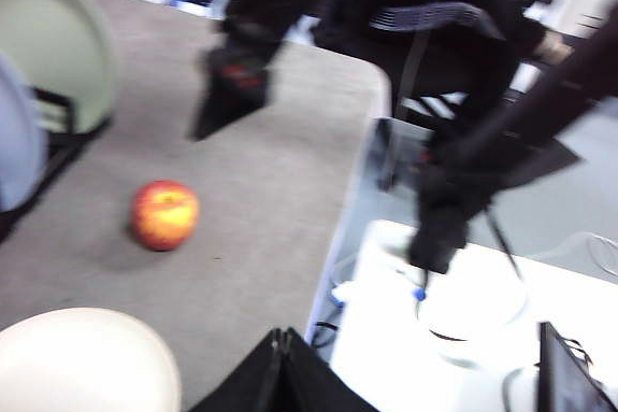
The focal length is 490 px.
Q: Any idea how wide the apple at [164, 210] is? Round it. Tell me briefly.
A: I'd estimate 7cm.
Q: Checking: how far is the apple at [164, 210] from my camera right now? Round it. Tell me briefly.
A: Around 54cm.
